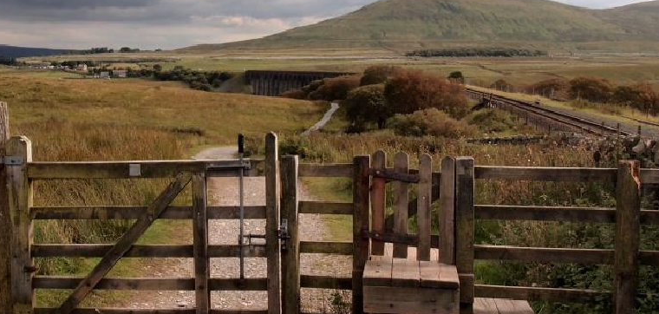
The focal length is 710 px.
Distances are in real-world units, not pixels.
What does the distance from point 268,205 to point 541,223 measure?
15.6ft

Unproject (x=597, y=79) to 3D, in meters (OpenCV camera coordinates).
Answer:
(22.19, -6.45, 61.03)

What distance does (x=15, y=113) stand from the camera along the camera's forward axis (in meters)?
46.1

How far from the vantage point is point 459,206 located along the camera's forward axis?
6.61 metres

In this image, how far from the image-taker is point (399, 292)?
240 inches

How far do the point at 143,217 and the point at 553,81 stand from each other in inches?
3116

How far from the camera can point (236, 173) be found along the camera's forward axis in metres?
6.81

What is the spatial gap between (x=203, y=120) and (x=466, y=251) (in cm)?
4372

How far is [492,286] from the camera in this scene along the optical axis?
6.86m

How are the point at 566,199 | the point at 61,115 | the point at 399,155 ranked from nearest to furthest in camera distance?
the point at 399,155 → the point at 566,199 → the point at 61,115

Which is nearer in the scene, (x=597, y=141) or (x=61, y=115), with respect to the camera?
(x=597, y=141)

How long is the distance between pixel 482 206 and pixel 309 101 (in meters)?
66.8

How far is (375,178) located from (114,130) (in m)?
19.2

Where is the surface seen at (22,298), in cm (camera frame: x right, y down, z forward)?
(-311, 144, 702)

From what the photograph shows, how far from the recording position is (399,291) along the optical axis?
6085 mm

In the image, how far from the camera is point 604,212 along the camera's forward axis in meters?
6.67

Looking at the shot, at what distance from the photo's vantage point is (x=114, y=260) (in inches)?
270

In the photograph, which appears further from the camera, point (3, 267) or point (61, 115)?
point (61, 115)

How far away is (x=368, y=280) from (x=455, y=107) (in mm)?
42635

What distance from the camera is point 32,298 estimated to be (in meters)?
7.06

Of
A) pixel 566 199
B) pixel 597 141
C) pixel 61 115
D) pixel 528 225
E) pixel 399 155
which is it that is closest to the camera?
pixel 399 155

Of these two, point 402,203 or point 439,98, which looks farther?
point 439,98

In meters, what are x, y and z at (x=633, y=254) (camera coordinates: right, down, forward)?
(2.74, 0.88, 6.65)
